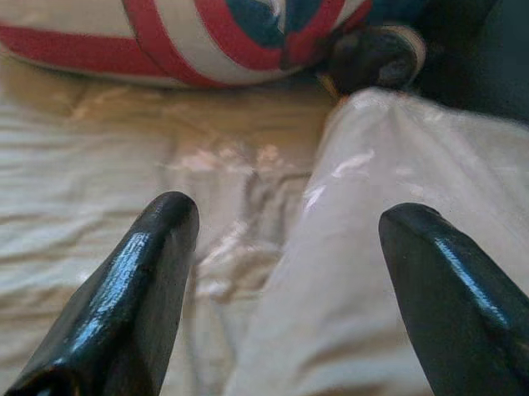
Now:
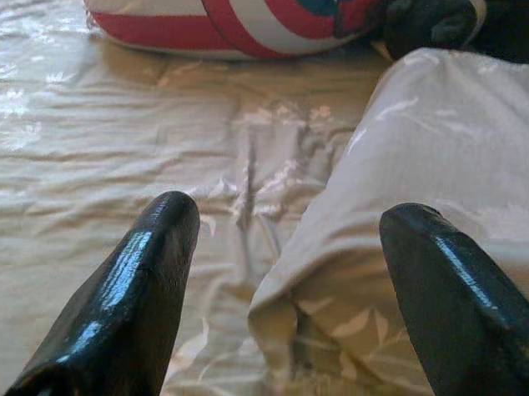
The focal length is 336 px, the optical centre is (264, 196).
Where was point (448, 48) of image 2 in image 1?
[393, 89]
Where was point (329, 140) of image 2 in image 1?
[280, 189]
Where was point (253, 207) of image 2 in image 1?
[197, 284]
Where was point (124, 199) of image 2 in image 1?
[22, 292]
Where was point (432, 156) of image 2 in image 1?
hidden
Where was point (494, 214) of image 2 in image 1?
hidden
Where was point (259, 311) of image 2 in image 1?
out of view
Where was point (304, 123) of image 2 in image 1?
[251, 170]
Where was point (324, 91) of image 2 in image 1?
[270, 128]
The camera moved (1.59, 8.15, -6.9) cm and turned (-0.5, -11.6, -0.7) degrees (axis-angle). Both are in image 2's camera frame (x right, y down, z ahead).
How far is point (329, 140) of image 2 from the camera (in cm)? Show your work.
Match in image 1: (280, 189)
Lens distortion: small
Without the rotation = (280, 189) rotated by (0.5, 11.6, 0.7) degrees = (350, 186)
Shift in y = 186 − 140 = 46 px
Pixels from centre = 186 − 196 = -10 px
Depth = (focal length × move down − pixels from centre × move ahead) / shift = (336 × 8.15 − (-10) × (-6.9)) / 46 = (2738.4 − 69) / 46 = 2669.4 / 46 = 58.0 cm
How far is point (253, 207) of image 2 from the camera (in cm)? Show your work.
Match in image 1: (197, 284)
Lens distortion: small
Without the rotation = (197, 284) rotated by (0.5, 11.6, 0.7) degrees = (265, 279)
Shift in y = 279 − 207 = 72 px
Pixels from centre = 279 − 196 = 83 px
Depth = (focal length × move down − pixels from centre × move ahead) / shift = (336 × 8.15 − 83 × (-6.9)) / 72 = (2738.4 − (-572.7)) / 72 = 3311.1 / 72 = 46.0 cm
